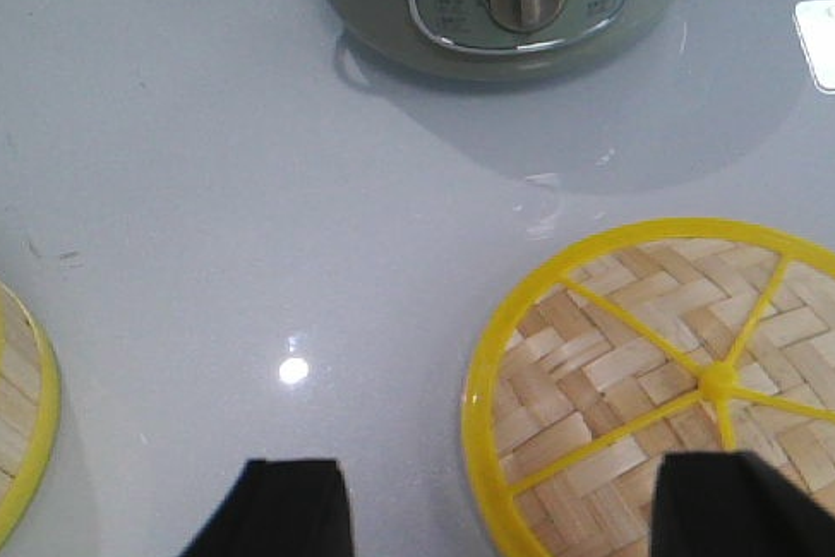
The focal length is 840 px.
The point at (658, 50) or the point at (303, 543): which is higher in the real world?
The point at (303, 543) is higher.
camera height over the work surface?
The camera is at 37.2 centimetres.
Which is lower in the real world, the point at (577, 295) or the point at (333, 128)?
The point at (333, 128) is lower.
